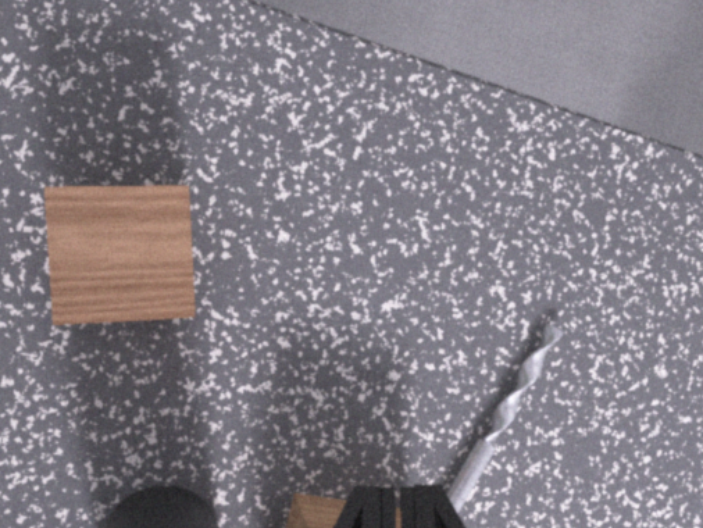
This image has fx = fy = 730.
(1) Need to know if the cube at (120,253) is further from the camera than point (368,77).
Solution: no
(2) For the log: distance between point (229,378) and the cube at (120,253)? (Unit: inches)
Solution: about 2.4 in
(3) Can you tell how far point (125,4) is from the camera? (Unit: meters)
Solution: about 0.227 m
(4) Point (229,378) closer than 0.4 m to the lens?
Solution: yes
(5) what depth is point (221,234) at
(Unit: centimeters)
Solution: about 23.3 cm
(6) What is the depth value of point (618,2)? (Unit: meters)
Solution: about 1.196 m
